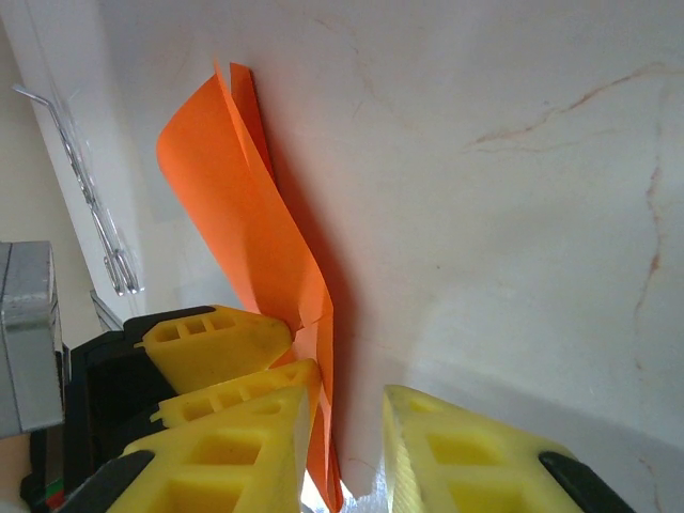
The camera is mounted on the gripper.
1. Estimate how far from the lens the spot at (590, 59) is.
It's about 7.7 centimeters away.
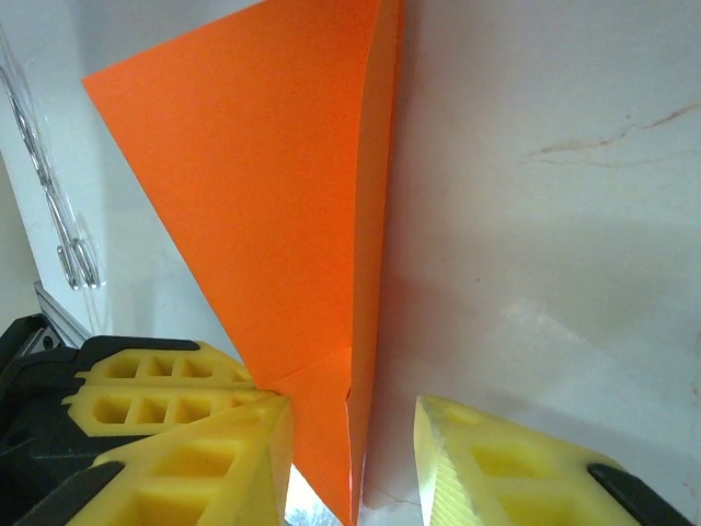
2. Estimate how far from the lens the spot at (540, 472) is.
It's about 6.6 centimeters away.
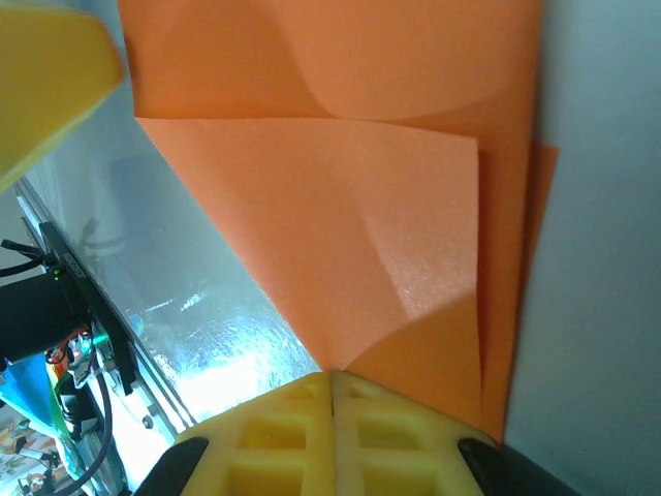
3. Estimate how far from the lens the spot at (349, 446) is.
It's about 6.2 centimeters away.
